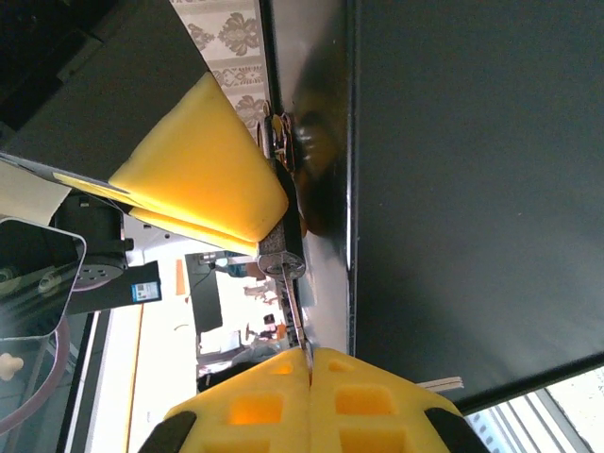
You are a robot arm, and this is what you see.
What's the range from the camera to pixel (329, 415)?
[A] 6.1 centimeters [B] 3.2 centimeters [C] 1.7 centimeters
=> [A] 6.1 centimeters
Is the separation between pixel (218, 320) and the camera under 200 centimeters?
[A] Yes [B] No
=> [A] Yes
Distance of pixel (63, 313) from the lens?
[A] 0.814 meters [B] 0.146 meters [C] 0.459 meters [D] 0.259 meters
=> [B] 0.146 meters
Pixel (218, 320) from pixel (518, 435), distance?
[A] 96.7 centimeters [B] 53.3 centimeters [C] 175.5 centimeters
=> [A] 96.7 centimeters
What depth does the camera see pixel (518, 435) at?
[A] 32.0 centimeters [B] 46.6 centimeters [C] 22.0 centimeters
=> [A] 32.0 centimeters
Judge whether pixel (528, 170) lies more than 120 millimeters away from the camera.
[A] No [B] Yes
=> [A] No
